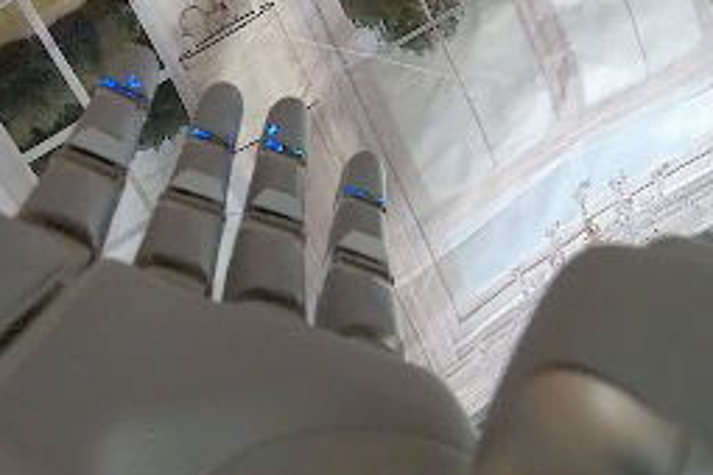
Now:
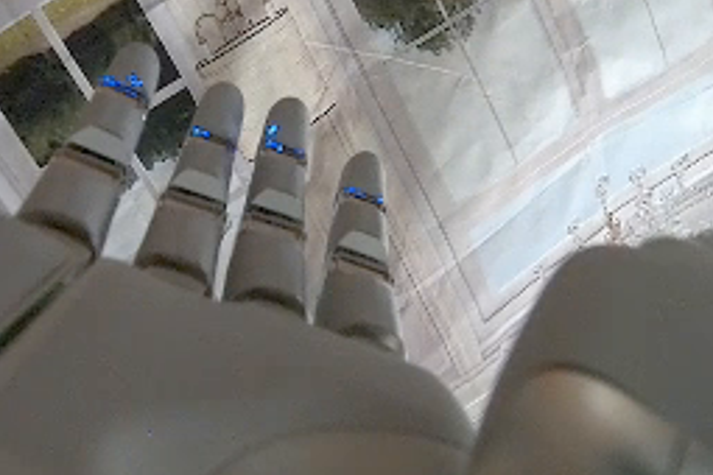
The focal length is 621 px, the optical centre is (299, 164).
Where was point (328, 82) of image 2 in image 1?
[311, 78]
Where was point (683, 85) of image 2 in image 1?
[665, 93]
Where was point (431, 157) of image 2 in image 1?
[412, 157]
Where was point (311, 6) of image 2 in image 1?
[297, 3]
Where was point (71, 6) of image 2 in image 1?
out of view
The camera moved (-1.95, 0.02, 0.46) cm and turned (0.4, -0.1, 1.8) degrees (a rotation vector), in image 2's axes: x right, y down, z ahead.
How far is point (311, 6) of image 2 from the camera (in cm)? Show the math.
Match in image 1: (297, 3)
Lens distortion: small, but non-square pixels can throw off triangulation
Depth ≈ 63.4 cm
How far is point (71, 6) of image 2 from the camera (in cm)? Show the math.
Match in image 1: out of view, so can't triangulate
Depth ≈ 60.1 cm
